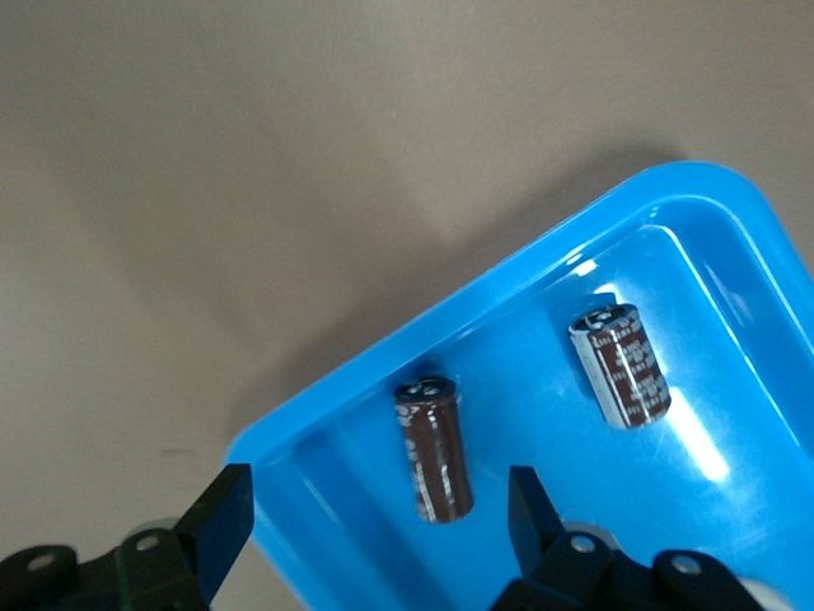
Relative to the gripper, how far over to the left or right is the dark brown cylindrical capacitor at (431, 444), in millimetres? I'd say 19 millimetres right.
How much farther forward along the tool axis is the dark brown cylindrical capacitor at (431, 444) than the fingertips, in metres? 0.053 metres ahead.
